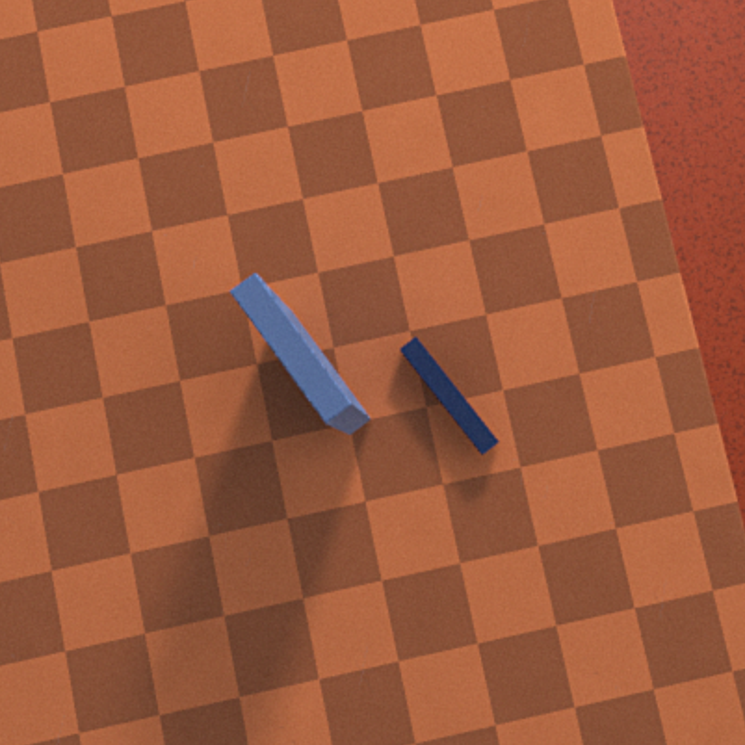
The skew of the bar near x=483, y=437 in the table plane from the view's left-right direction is 52 deg.
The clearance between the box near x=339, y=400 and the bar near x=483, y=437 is 0.039 meters.
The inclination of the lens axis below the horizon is 83 deg.
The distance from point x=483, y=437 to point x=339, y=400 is 0.130 meters.
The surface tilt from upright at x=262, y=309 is 90 deg.
